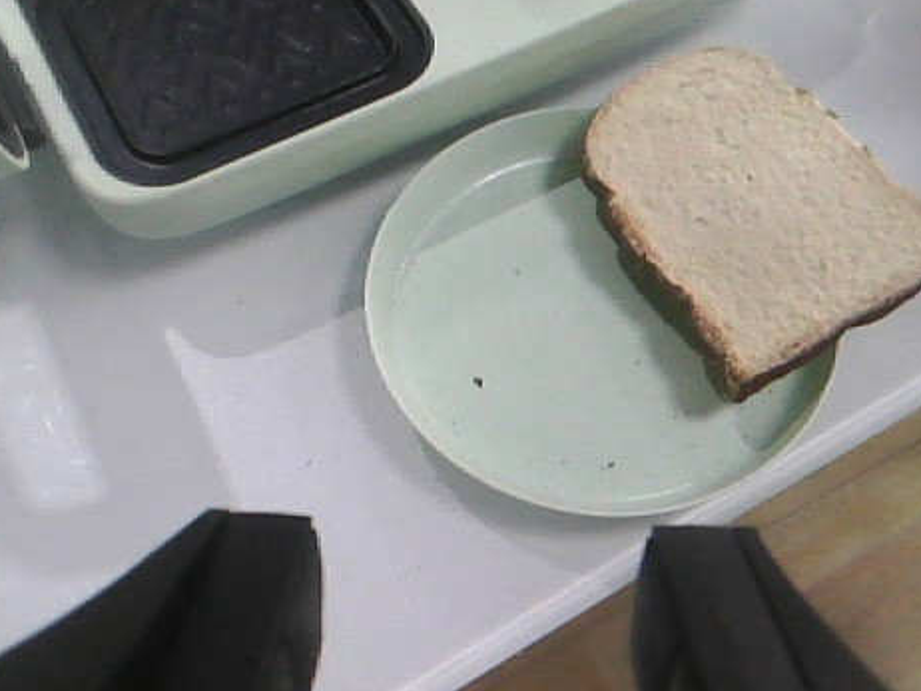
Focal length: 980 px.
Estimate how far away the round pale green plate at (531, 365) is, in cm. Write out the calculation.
Physical size ≈ 17.5 cm
Opposite edges: (411, 182), (723, 489)
Size in pixels = √((723 − 411)² + (489 − 182)²) = 438 px
Distance from the camera = focal length × physical size ÷ size in pixels = 980 × 17.5 ÷ 438 = 39.2 cm
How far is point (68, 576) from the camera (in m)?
0.351
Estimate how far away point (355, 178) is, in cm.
43.1
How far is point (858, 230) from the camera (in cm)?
37.9
